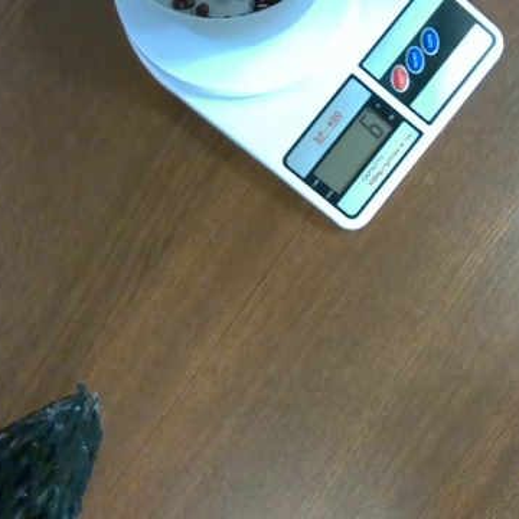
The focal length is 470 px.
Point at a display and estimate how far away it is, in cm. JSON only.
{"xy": [368, 131], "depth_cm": 27.9}
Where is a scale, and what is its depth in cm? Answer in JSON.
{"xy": [332, 88], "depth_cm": 27.7}
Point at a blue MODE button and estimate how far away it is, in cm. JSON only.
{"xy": [428, 36], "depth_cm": 27.9}
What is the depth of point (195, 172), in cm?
30.0
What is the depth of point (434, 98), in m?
0.281
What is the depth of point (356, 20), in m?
0.277
